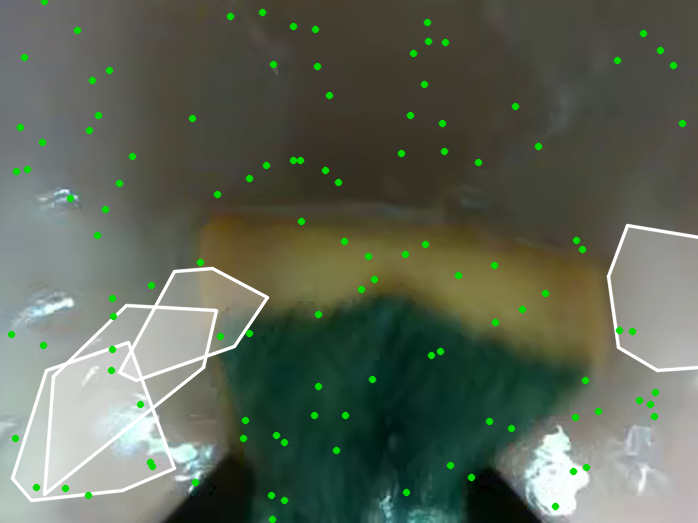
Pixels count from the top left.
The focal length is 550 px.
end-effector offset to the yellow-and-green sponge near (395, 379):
Right: 0.006 m, up: 0.022 m, back: 0.008 m
